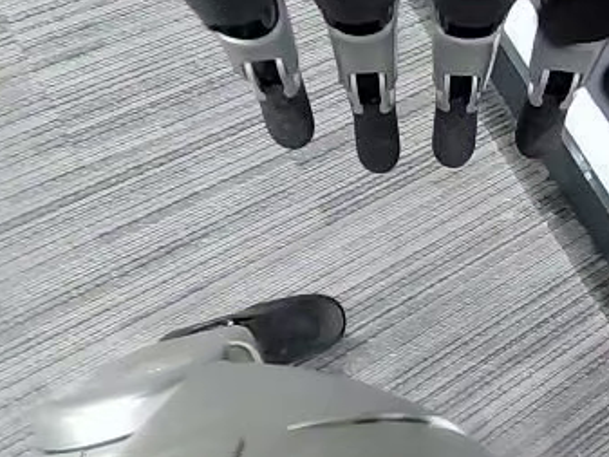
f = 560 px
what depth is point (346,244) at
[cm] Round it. 58
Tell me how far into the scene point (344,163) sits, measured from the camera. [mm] 596
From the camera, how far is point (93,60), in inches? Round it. 25
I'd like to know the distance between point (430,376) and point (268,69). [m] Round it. 0.46
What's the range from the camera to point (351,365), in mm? 552
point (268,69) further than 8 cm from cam yes
